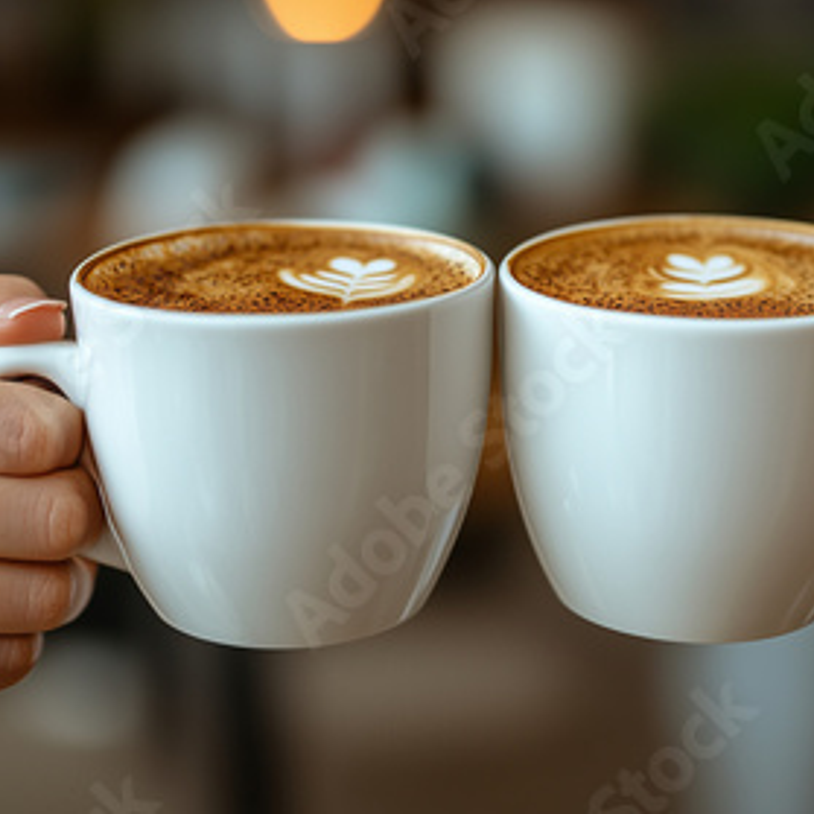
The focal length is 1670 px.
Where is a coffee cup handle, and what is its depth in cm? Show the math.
Pixel: (71, 389)
Endpoints: (21, 345), (126, 567)
Size in the image = sqrt((126 - 21)^2 + (567 - 345)^2) = 246 px
Real size ≈ 5.0 cm
Distance from the camera = focal length * real size / size in the image = 1670 * 5.0 / 246 = 33.9 cm
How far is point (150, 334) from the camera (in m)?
0.314
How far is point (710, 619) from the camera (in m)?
0.346
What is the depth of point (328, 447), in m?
0.319
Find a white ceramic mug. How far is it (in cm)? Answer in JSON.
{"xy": [716, 447], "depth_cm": 31.9}
